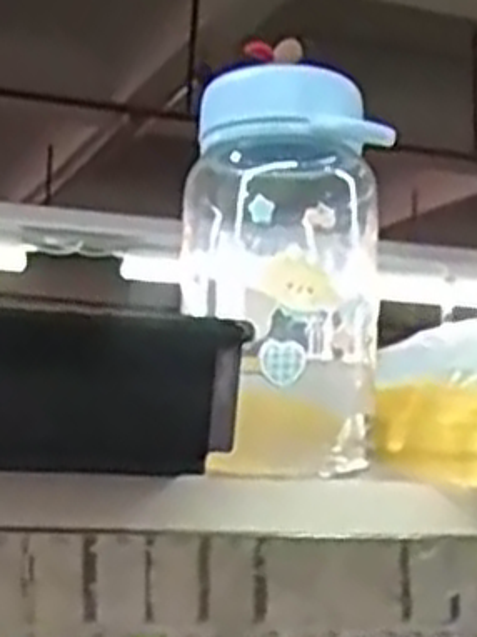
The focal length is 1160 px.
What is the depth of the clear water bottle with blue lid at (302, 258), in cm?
44.1
